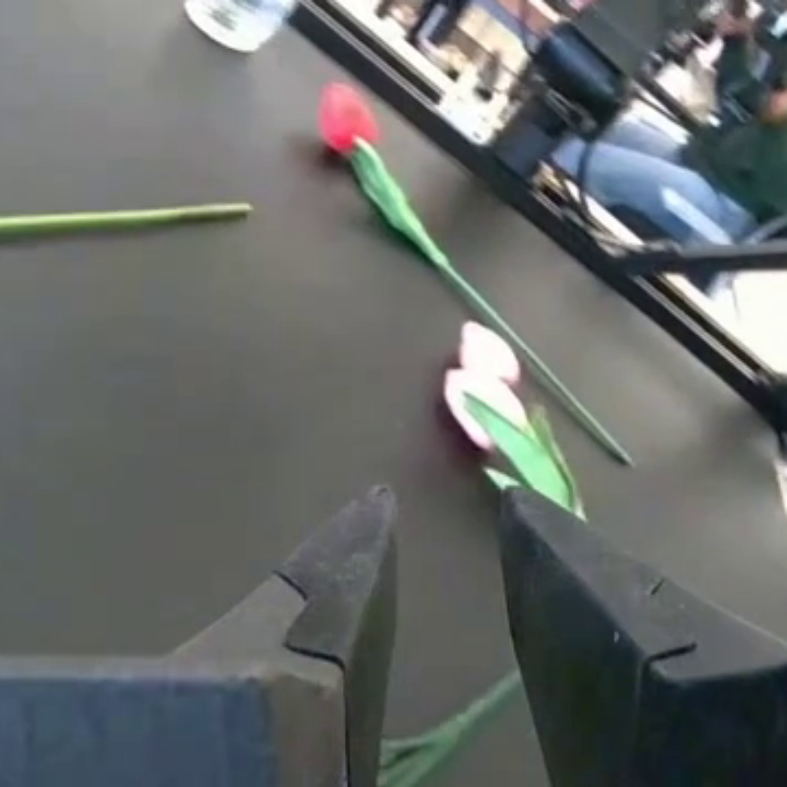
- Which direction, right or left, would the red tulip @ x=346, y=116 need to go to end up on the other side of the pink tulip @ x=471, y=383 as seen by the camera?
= right
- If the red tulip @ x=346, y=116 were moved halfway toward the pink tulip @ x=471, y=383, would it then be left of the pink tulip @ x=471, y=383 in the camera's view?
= yes
